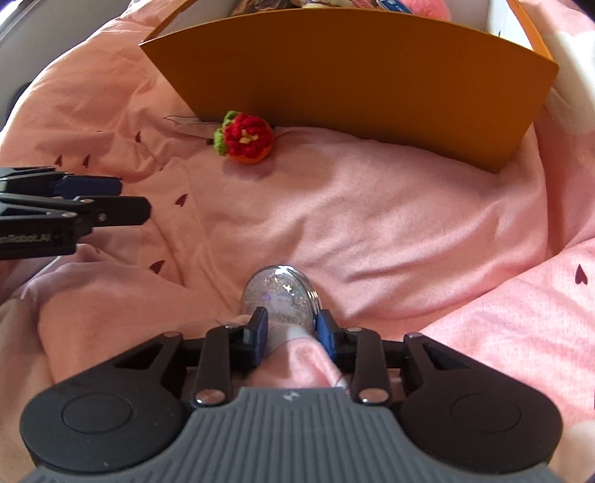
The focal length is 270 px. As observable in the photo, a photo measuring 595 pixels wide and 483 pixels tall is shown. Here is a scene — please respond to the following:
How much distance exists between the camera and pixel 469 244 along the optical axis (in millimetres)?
151

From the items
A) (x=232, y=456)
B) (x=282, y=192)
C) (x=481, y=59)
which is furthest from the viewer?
(x=282, y=192)

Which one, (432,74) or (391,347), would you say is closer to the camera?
(391,347)

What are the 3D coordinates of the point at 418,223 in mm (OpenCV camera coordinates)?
(81, -17, 166)

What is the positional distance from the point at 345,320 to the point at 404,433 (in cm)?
12.7

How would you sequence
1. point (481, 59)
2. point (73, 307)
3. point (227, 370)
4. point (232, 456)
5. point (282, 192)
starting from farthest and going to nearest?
point (282, 192) → point (73, 307) → point (481, 59) → point (227, 370) → point (232, 456)

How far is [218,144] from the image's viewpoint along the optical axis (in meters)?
0.201

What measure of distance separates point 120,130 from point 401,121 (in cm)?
29.1

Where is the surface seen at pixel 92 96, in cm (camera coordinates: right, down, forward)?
(-23.5, -18.2, 22.7)

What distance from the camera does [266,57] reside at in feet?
0.501

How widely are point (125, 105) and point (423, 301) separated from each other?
1.188 ft

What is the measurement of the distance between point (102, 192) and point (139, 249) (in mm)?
60

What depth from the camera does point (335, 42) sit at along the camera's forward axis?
0.409ft

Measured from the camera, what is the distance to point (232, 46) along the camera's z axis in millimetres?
149

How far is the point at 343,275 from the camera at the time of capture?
0.177 metres

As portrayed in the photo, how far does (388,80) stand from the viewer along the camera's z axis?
139 millimetres

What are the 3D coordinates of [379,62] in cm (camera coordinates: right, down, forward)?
(5.0, -10.8, 12.8)

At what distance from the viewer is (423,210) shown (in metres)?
0.167

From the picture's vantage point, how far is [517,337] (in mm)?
104

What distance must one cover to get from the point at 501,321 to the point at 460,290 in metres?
0.038

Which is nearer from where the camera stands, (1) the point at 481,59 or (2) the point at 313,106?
(1) the point at 481,59

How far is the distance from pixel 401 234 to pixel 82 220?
0.616ft

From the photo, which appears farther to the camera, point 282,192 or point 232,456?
point 282,192
